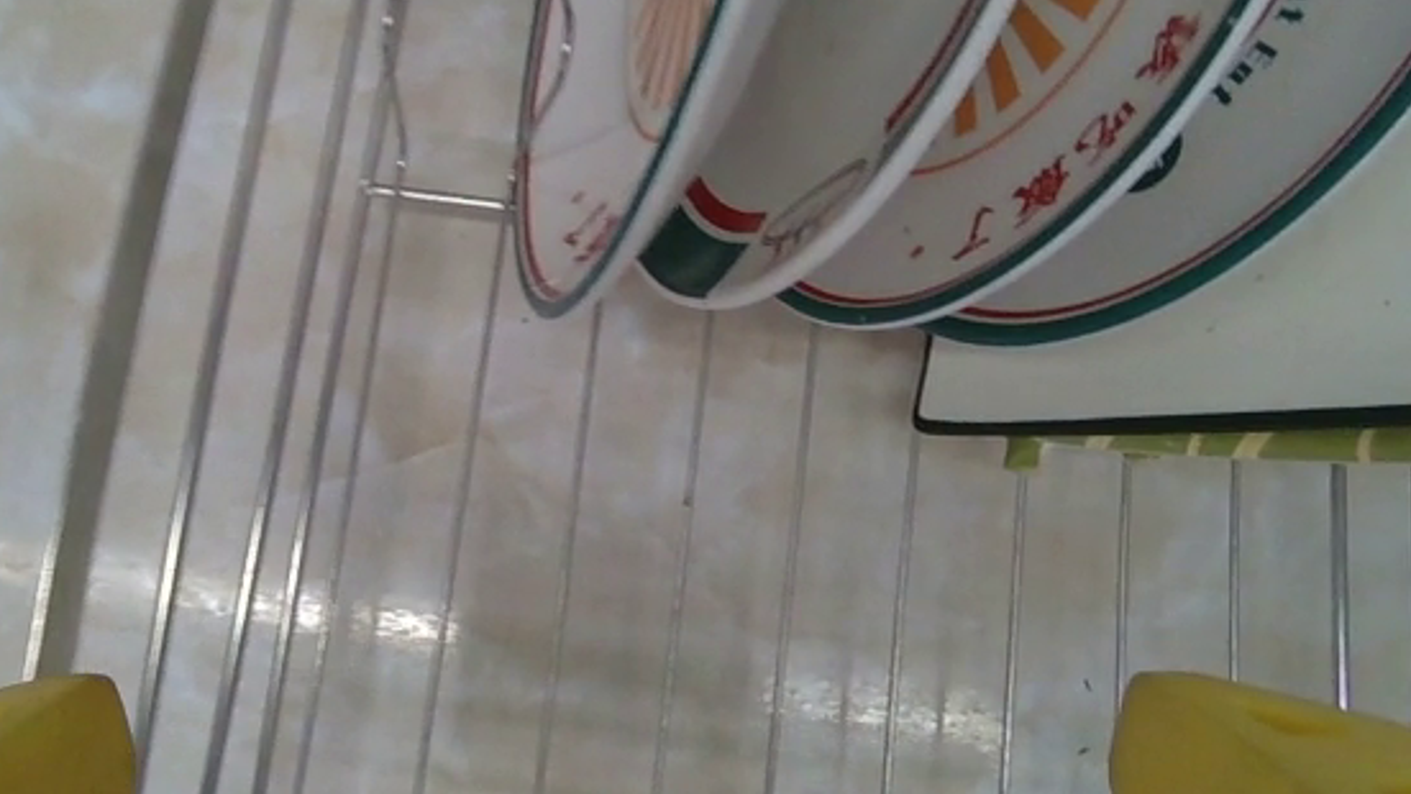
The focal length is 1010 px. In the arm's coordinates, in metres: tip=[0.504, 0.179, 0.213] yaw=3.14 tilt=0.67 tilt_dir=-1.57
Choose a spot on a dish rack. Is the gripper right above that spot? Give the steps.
Dish rack: pixel (510, 628)
Going straight down, the gripper lands at: (619, 620)
Gap right in the image ≈ -0.031 m
Gap up in the image ≈ -0.002 m
Image right, in the arm's axes = (cos(yaw), sin(yaw)) = (cos(3.14), sin(3.14)) = (-1.000, 0.002)
Image up, in the arm's axes = (-sin(yaw), cos(yaw)) = (-0.002, -1.000)
Move = gap right · image right + gap up · image up = -0.031 · (-1.000, 0.002) + (-0.002) · (-0.002, -1.000) = (0.031, 0.002) m
Goal = tip + move = (0.504, 0.179) + (0.031, 0.002) = (0.535, 0.181) m
Length of the move = √(0.031² + 0.002²) = 0.031 m
Lined up (within 0.02 m)? 0.031 ≥ 0.02, so no
